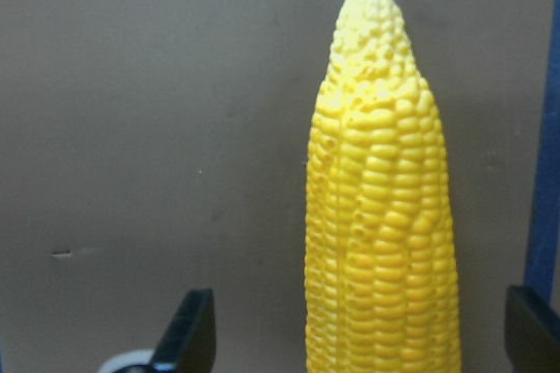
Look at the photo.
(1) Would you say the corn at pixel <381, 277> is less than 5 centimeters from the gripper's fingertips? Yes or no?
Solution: yes
